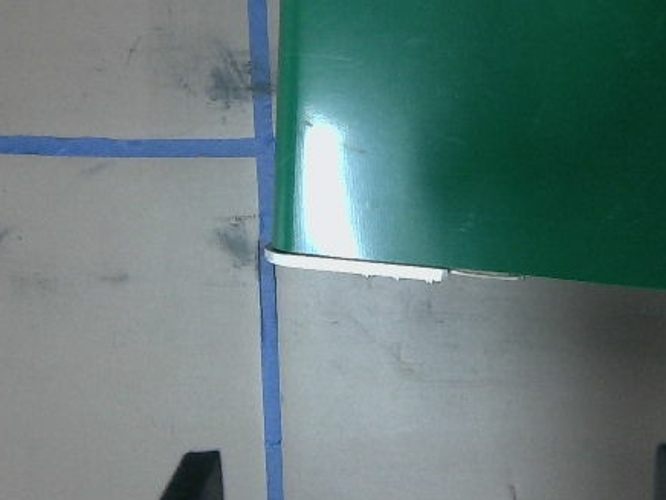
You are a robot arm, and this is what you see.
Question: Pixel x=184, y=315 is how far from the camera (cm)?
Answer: 41.3cm.

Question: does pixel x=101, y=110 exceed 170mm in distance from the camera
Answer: Yes.

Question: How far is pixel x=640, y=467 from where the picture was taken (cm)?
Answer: 38.4cm.

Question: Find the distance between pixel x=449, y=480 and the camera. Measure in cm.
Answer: 40.8cm.

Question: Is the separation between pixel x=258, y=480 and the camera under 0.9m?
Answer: Yes.

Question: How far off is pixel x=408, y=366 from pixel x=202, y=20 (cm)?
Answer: 21.6cm.

